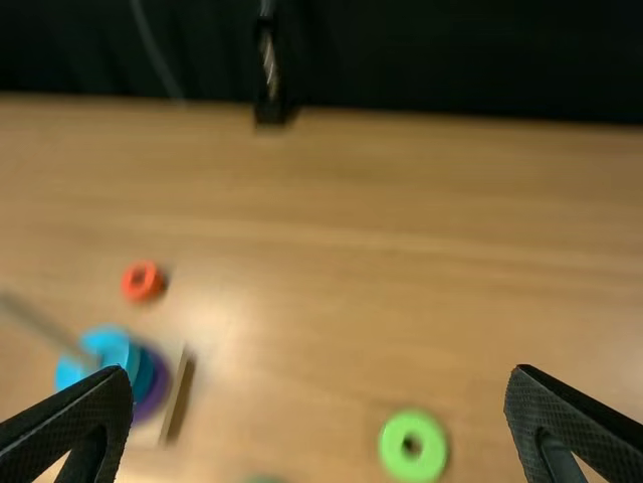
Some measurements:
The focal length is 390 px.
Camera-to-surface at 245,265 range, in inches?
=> 17.3 inches
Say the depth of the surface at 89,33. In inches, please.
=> 25.3 inches
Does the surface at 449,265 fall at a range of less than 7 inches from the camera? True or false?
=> False
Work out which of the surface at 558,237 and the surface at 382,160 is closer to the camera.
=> The surface at 558,237
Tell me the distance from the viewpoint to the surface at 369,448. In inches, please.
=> 12.6 inches
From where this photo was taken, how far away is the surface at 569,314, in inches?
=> 14.8 inches
